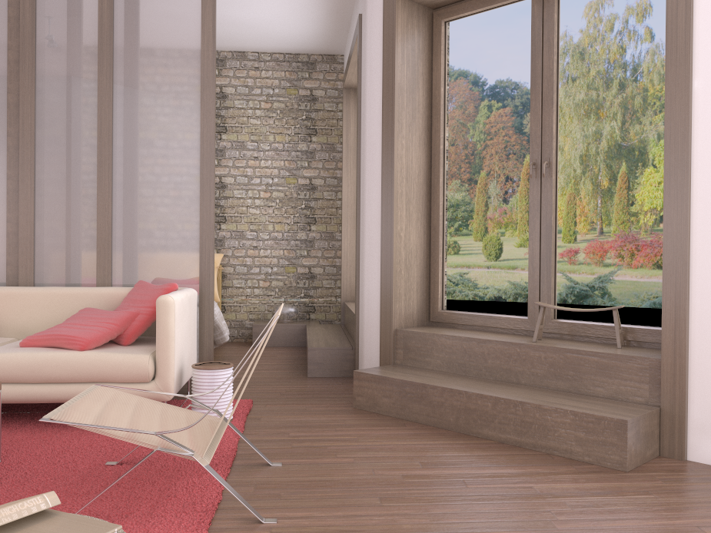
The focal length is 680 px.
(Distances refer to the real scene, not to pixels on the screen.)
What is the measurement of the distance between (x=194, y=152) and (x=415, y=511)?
122 inches

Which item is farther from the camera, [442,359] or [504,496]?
[442,359]

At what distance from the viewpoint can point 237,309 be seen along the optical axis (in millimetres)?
7635

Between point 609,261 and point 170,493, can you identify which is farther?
point 609,261

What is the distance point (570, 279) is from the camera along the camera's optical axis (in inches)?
163

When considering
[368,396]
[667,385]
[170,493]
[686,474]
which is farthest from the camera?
[368,396]

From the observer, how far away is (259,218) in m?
7.63

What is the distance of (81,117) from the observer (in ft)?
15.7

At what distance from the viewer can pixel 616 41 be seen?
12.9ft

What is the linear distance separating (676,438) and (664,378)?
29 centimetres

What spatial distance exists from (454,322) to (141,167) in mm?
2433

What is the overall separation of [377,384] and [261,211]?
12.6ft

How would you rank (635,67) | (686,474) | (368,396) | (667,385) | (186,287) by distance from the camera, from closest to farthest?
1. (686,474)
2. (667,385)
3. (635,67)
4. (368,396)
5. (186,287)

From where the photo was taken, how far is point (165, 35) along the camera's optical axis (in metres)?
4.76

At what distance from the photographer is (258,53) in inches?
299

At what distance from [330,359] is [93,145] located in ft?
7.83

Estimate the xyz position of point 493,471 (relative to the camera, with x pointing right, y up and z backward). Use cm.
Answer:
(63, -94, -312)

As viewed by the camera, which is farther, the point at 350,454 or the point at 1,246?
the point at 1,246

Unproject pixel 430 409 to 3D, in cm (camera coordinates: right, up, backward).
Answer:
(44, -83, -394)

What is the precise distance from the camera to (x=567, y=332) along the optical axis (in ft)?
13.6

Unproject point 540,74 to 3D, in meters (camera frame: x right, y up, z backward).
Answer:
(1.16, 1.21, -4.26)

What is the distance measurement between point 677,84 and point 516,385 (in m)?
1.81

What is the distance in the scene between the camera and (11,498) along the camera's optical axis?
8.86ft
